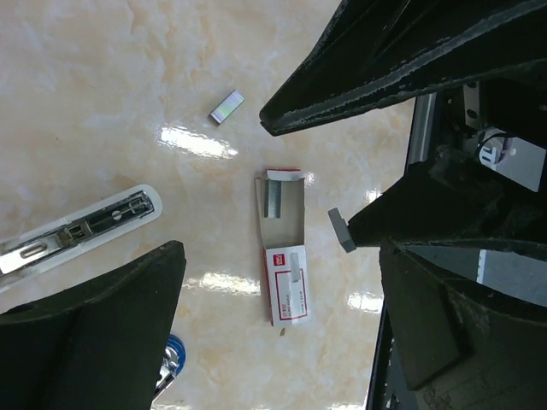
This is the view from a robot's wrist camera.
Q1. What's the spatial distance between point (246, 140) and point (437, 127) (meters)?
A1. About 0.237 m.

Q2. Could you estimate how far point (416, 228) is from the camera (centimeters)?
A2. It's about 16.6 cm away.

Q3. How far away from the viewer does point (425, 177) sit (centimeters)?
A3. Somewhere near 17.8 cm.

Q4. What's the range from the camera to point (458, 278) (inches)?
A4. That's 3.9 in.

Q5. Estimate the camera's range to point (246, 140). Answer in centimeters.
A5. Roughly 30.6 cm.

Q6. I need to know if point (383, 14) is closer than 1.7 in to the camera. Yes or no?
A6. no

